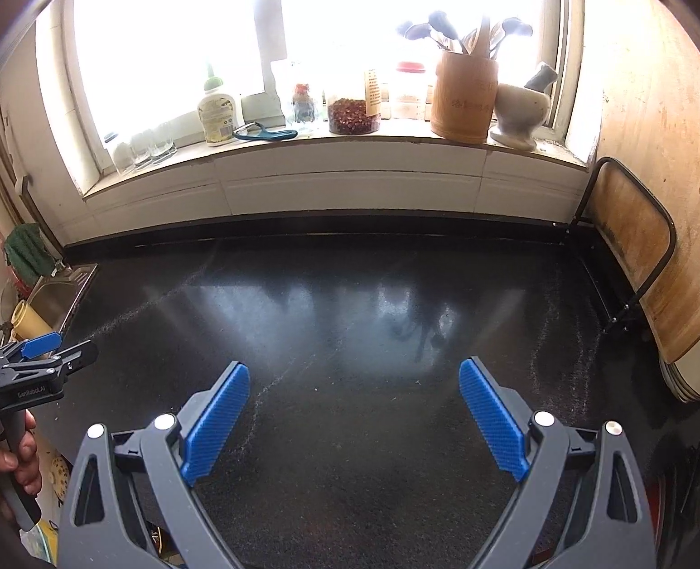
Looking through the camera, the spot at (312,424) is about 28 cm away.
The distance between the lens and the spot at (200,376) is 32 cm.
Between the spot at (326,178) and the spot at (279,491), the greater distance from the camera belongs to the spot at (326,178).
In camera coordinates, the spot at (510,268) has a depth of 41 cm.
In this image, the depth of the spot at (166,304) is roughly 41 cm.
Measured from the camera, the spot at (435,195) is 43 cm away.
